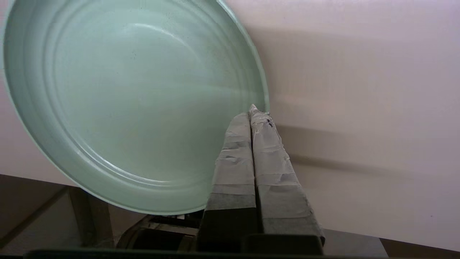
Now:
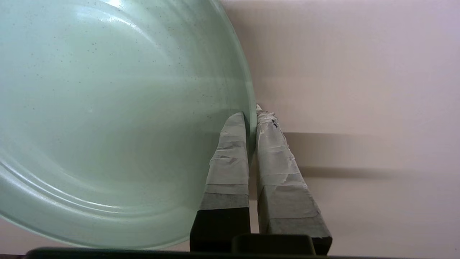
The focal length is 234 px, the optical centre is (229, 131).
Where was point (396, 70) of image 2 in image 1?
[389, 35]
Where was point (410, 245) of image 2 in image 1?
[392, 206]
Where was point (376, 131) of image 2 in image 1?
[369, 89]
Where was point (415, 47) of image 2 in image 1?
[407, 16]
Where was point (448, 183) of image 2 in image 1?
[429, 146]
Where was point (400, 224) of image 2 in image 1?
[385, 183]
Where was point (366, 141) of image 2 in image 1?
[360, 98]
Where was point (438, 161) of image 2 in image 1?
[421, 124]
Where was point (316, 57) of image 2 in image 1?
[324, 18]
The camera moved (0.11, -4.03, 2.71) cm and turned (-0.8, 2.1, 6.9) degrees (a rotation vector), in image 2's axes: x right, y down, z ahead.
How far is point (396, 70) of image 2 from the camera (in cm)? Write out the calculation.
Match in image 1: (389, 35)
Lens distortion: small
Without the rotation = (389, 35) rotated by (0.8, -2.1, -6.9) degrees = (365, 16)
Parallax in y = 16 - 70 = -54 px
Pixels from centre = 16 - 131 = -115 px
Depth = (focal length * move down - pixels from centre * move ahead) / parallax = (234 * (-4.03) - (-115) * 2.71) / (-54) = (-943.02 - (-311.65)) / (-54) = -631.37 / (-54) = 11.7 cm
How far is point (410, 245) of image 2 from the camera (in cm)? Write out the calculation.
Match in image 1: (392, 206)
Lens distortion: small
Without the rotation = (392, 206) rotated by (0.8, -2.1, -6.9) degrees = (386, 182)
Parallax in y = 182 - 245 = -63 px
Pixels from centre = 182 - 131 = 51 px
Depth = (focal length * move down - pixels from centre * move ahead) / parallax = (234 * (-4.03) - 51 * 2.71) / (-63) = (-943.02 - 138.21) / (-63) = -1081.23 / (-63) = 17.2 cm
